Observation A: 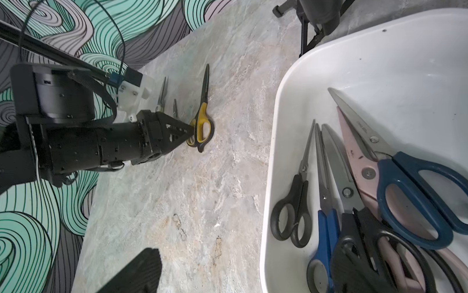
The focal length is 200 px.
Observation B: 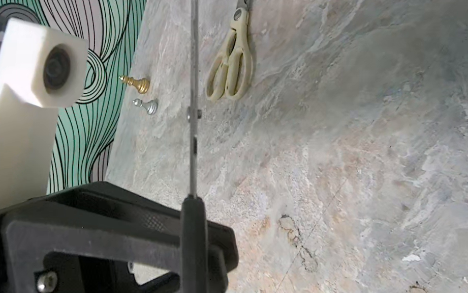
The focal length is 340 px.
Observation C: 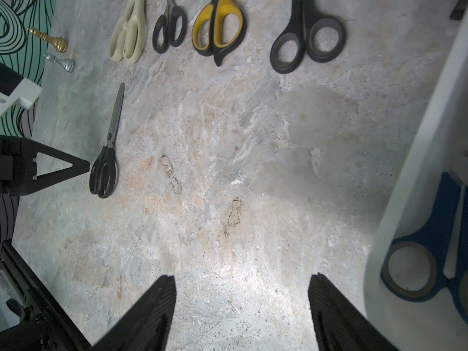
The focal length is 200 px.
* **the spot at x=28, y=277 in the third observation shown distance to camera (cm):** 41.1
